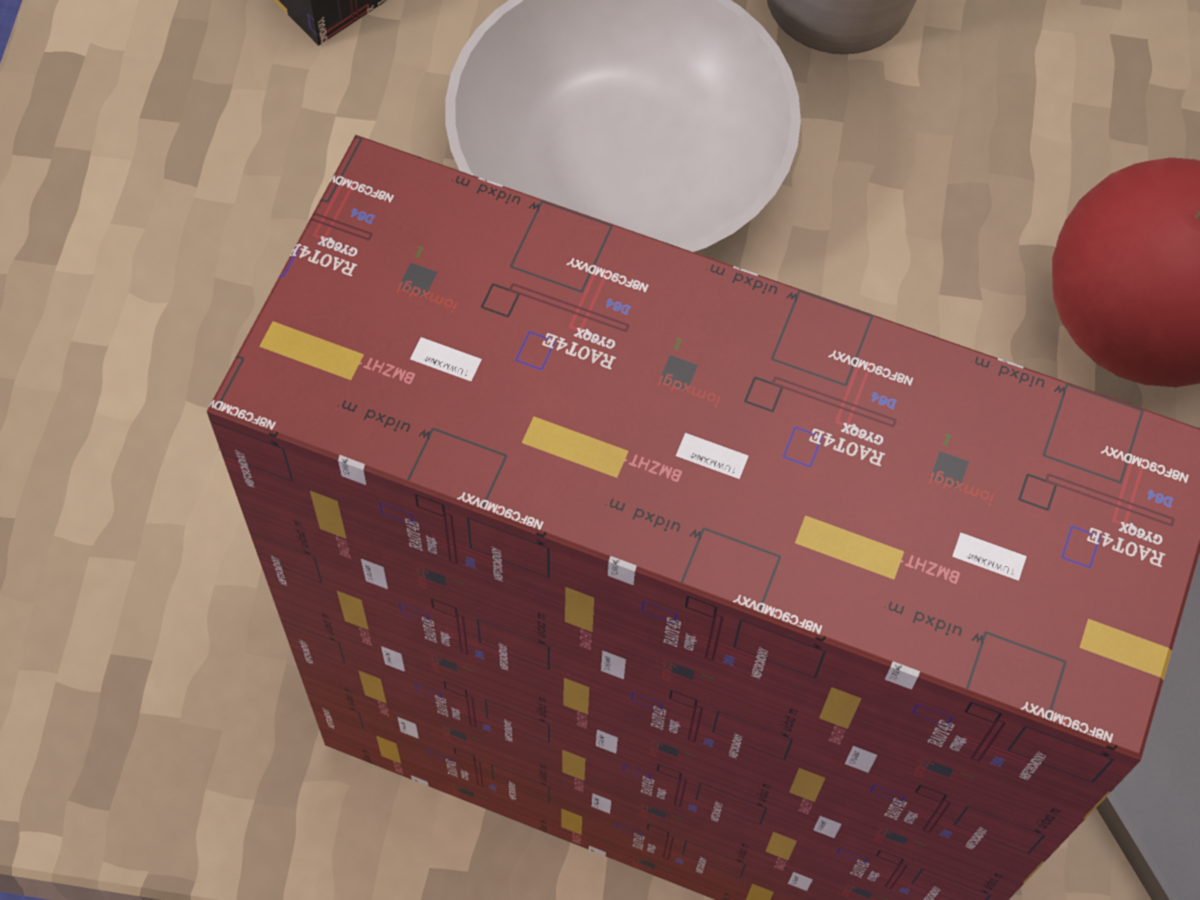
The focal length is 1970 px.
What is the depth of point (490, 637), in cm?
40.6
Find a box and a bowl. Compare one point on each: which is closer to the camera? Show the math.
Box: at (696, 549), depth ≈ 34.5 cm
Bowl: at (628, 112), depth ≈ 63.0 cm
Comparison: 34.5 < 63.0
Answer: box
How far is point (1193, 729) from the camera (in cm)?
54.7
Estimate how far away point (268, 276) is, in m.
0.606
